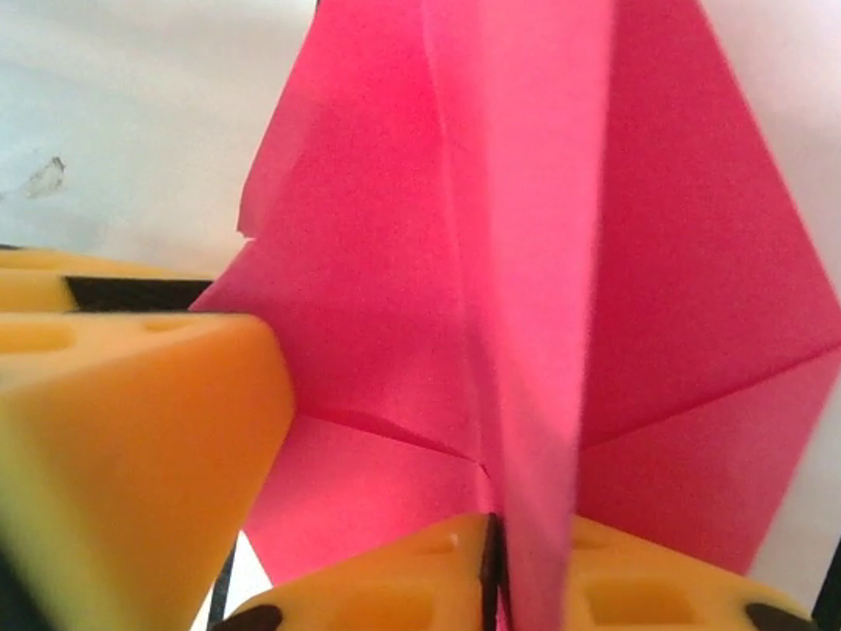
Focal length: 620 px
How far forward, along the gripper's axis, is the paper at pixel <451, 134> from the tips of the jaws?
0.9 in.

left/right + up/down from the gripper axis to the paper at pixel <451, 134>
Left by 0.3 in and up by 2.2 in.

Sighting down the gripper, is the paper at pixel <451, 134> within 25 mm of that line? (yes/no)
No

